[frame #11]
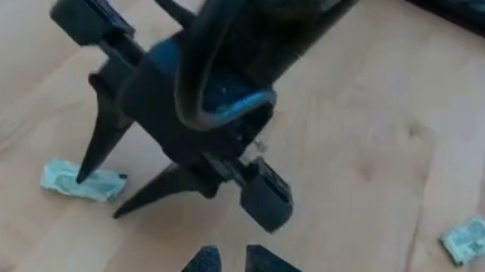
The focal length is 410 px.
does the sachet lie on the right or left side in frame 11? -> Left
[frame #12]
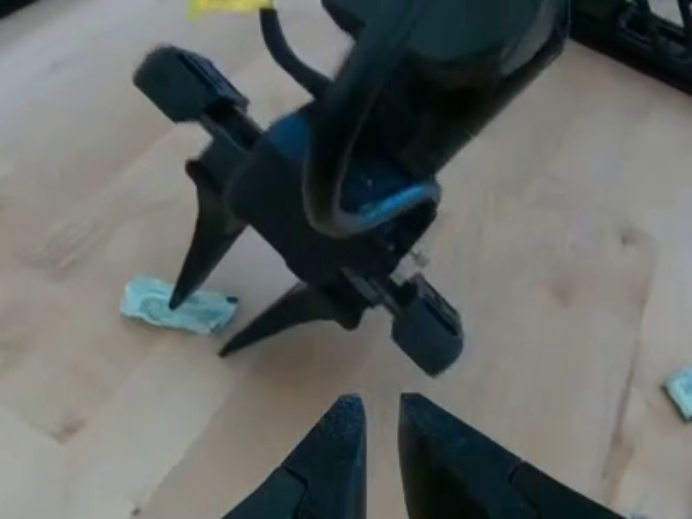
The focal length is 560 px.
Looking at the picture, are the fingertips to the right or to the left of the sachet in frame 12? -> Right
